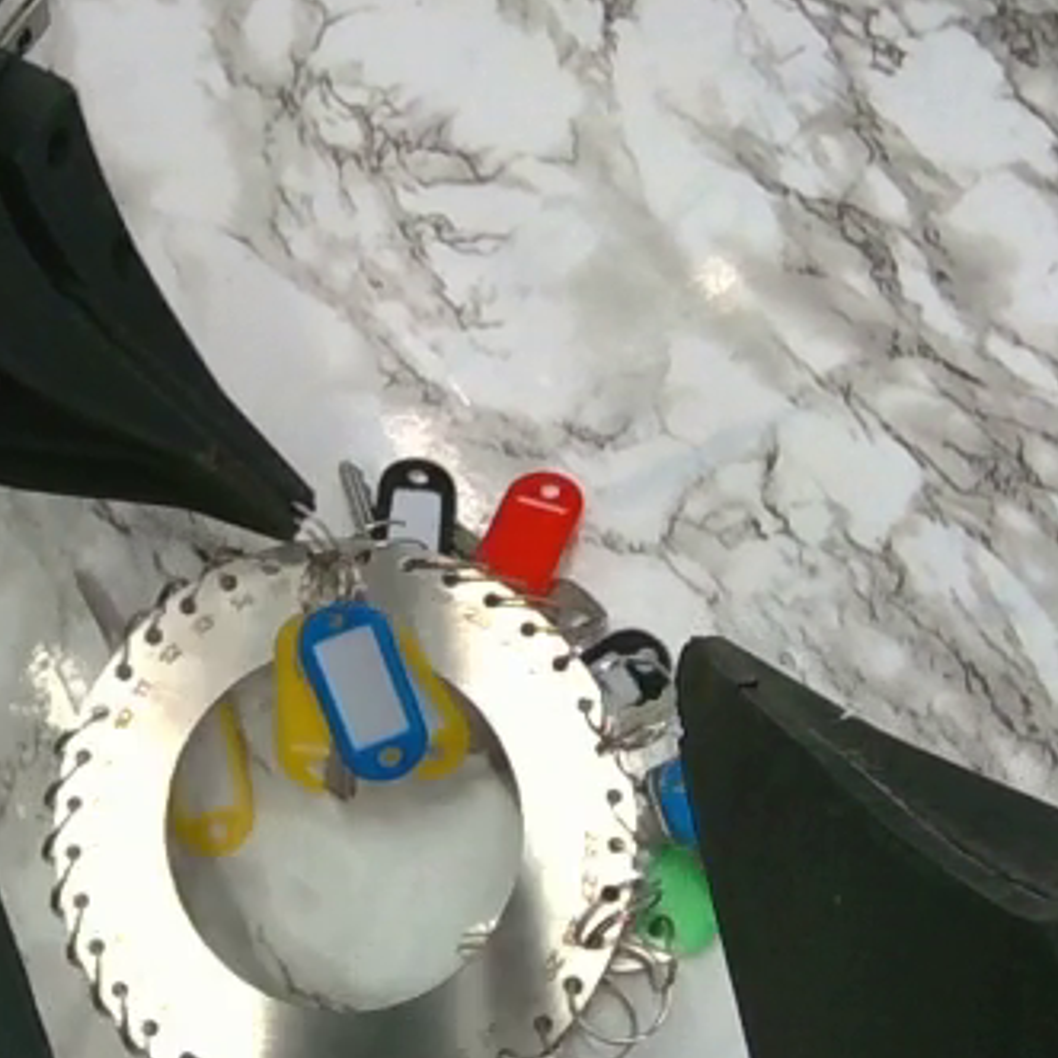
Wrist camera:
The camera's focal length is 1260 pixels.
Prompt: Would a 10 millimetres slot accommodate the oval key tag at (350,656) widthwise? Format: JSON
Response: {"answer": false}

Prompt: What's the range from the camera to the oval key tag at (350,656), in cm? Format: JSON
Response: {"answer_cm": 29.5}

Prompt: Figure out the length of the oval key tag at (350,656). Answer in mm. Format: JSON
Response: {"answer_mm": 45}

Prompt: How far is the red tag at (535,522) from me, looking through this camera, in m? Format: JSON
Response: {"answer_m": 0.334}

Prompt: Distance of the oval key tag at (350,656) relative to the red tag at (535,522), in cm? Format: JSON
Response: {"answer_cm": 6.9}

